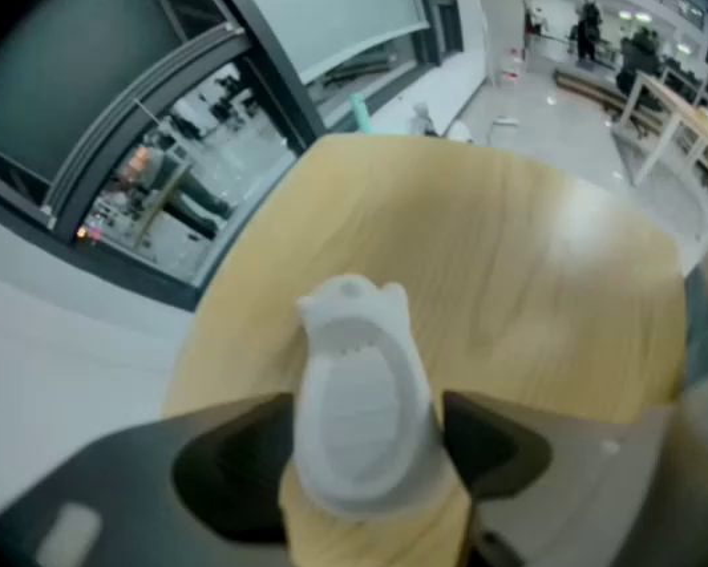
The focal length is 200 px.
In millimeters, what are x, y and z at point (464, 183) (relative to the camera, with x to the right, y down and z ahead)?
(125, -117, 200)

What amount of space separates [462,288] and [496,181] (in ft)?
0.47

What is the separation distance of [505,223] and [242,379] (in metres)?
0.34

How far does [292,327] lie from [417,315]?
128 mm

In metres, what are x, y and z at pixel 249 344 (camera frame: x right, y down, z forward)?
(-0.125, 0.071, 0.219)

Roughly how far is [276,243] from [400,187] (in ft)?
0.57

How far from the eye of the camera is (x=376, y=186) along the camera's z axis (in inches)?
9.47

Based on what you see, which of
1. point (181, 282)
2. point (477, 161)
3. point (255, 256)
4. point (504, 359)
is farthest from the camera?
point (181, 282)

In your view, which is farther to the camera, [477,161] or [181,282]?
[181,282]

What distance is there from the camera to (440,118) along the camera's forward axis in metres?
1.14

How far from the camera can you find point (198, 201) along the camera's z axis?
150.4 centimetres

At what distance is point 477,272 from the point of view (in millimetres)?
163

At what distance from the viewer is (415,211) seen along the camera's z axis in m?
0.21

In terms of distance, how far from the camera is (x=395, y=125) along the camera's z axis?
913 mm

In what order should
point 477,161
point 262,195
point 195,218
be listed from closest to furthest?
point 477,161
point 262,195
point 195,218

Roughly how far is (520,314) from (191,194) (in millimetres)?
2186

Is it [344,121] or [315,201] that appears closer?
[315,201]

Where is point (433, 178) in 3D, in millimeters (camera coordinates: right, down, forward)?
(94, -128, 216)

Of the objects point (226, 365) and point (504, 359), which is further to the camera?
point (226, 365)

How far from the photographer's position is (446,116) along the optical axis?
114.0 centimetres

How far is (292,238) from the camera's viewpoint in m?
0.25

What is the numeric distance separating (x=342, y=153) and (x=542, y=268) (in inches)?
12.34

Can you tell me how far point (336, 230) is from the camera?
0.23 m
